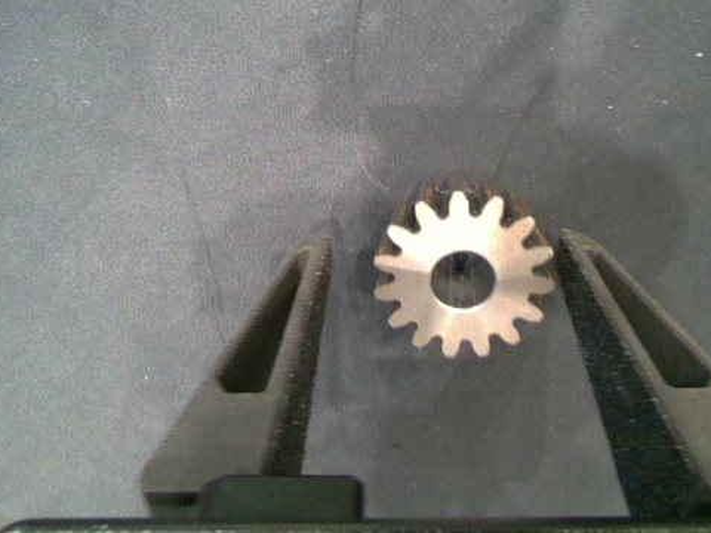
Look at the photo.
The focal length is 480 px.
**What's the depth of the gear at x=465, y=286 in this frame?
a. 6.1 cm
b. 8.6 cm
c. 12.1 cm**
c

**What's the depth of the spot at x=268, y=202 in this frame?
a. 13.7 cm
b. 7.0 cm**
a

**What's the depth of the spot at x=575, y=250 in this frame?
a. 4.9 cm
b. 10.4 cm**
b

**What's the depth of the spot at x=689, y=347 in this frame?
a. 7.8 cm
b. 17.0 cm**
a

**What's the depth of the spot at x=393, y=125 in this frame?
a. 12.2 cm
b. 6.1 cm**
a

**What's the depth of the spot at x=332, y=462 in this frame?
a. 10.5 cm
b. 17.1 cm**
b

